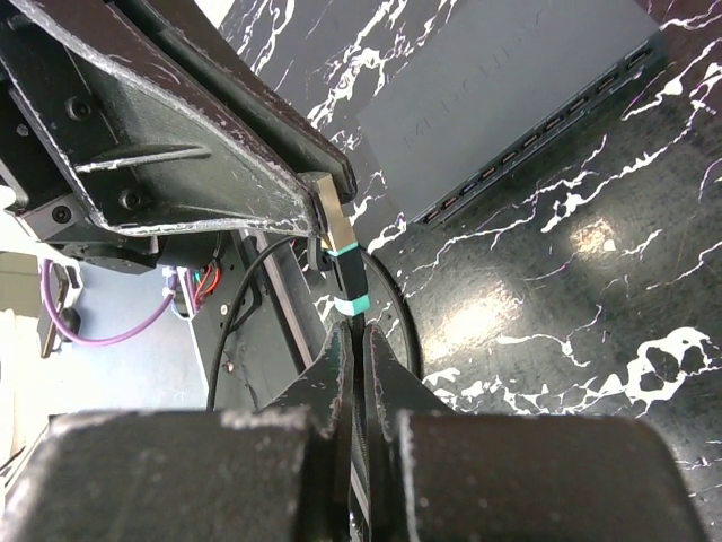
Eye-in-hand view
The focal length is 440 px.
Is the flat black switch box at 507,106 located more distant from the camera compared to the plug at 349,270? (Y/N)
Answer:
Y
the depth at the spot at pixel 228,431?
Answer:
1.3 inches
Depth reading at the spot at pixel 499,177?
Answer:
10.6 inches
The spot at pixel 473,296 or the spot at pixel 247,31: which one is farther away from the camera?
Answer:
the spot at pixel 247,31
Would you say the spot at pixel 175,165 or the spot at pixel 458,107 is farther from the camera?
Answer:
the spot at pixel 458,107
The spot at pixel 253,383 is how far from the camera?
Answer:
15.5 inches
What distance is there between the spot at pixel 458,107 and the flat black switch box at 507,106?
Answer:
1.2 inches
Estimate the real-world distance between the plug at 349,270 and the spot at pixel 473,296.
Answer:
6.3 inches
